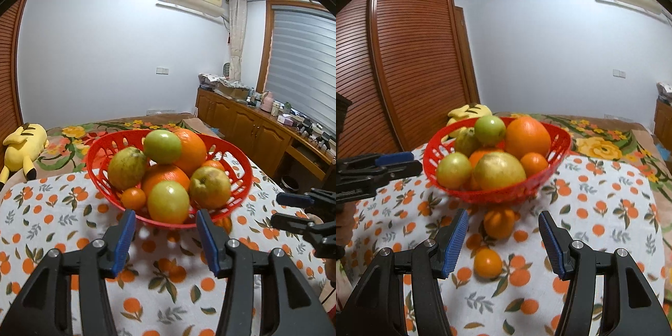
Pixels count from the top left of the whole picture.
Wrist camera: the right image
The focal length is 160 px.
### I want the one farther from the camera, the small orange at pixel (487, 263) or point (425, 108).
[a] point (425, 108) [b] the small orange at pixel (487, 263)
[a]

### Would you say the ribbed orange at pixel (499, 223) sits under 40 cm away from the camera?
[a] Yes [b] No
[a]

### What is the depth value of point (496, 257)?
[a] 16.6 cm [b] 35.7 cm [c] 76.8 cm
[a]

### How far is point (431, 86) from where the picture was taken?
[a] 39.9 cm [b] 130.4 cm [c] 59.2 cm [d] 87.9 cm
[d]

